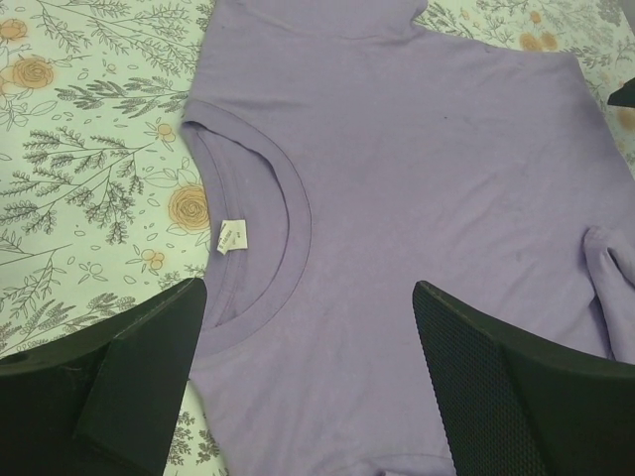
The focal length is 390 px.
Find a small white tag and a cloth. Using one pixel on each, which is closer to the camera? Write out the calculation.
Small white tag: pixel (232, 238), depth ≈ 31.3 cm
Cloth: pixel (609, 252), depth ≈ 42.8 cm
Depths: 31.3 < 42.8
Answer: small white tag
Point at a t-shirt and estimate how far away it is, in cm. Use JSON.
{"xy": [389, 154], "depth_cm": 39.1}
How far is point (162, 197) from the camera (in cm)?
30.9
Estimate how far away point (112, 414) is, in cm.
8.3
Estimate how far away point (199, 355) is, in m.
0.29
